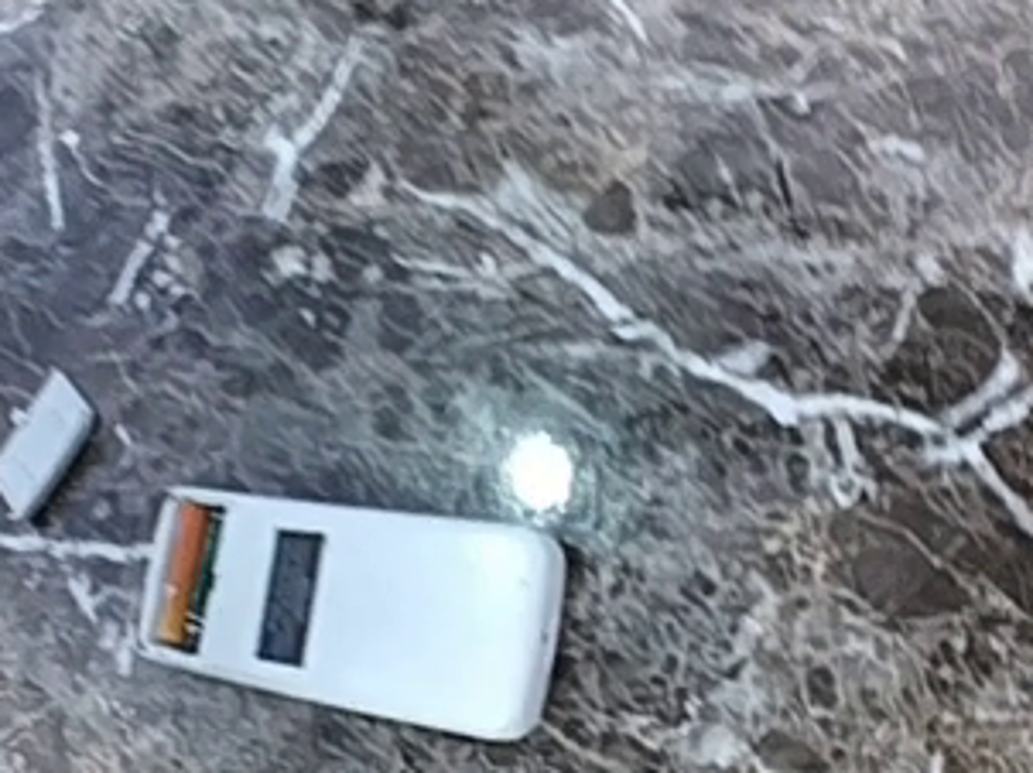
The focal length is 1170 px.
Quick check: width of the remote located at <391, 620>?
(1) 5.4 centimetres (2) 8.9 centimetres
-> 1
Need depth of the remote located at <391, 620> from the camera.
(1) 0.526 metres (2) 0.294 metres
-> 2
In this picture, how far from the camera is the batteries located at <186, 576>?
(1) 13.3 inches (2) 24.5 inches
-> 1
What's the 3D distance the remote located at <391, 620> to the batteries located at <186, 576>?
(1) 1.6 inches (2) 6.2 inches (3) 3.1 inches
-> 3
